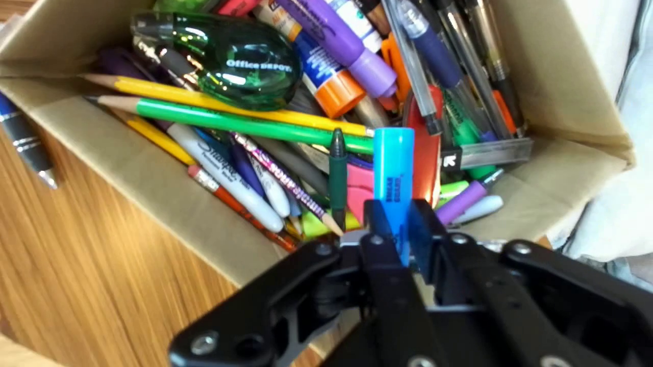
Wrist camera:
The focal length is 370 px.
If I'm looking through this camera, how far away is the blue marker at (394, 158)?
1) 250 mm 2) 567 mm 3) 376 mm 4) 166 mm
4
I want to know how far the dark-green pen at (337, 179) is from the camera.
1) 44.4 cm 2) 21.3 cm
2
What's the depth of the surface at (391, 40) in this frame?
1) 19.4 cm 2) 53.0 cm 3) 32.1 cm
1
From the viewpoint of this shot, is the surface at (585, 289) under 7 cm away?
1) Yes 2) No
2
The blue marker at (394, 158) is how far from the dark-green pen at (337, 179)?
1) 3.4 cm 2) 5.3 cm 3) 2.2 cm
2
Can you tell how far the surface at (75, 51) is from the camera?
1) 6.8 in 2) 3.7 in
1
